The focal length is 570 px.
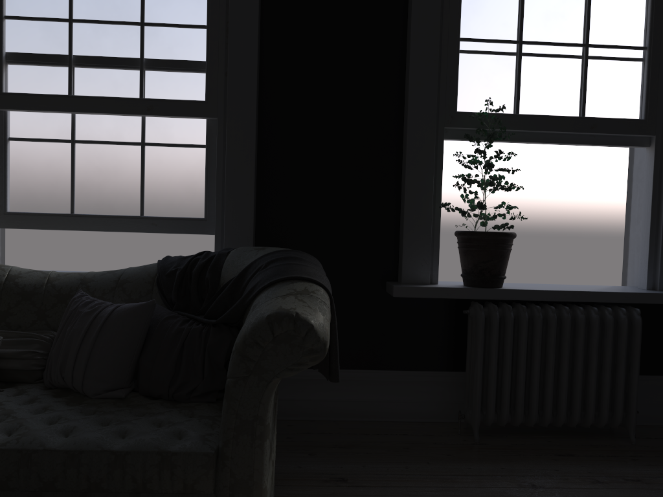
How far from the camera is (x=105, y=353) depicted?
2.58 meters

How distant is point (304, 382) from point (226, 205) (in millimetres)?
1241

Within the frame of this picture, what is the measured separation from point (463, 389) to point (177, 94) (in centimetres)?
262

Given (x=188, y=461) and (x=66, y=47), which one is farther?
(x=66, y=47)

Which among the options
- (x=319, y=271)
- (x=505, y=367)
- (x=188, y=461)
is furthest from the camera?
(x=505, y=367)

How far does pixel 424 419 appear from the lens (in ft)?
12.3

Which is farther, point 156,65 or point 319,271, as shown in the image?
point 156,65

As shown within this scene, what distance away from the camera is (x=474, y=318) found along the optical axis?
3475 mm

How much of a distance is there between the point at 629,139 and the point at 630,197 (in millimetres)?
542

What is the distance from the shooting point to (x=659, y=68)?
3643mm

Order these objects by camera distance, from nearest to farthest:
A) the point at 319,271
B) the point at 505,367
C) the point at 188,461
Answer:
the point at 188,461, the point at 319,271, the point at 505,367

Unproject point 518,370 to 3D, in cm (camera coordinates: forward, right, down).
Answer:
(343, 112, 66)

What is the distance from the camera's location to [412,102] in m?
3.55

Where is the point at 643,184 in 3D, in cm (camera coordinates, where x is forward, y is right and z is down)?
(377, 205, -49)

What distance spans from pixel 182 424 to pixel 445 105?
246 cm

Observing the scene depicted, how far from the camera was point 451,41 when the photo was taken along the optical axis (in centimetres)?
357

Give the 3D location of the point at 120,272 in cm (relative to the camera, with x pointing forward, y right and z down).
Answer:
(311, -114, 7)

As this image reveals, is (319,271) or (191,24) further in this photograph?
(191,24)

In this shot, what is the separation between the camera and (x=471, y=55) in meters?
3.60

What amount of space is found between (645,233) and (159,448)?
3256 millimetres

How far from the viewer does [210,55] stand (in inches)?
138

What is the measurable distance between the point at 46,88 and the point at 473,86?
104 inches

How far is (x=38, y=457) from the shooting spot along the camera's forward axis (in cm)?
204
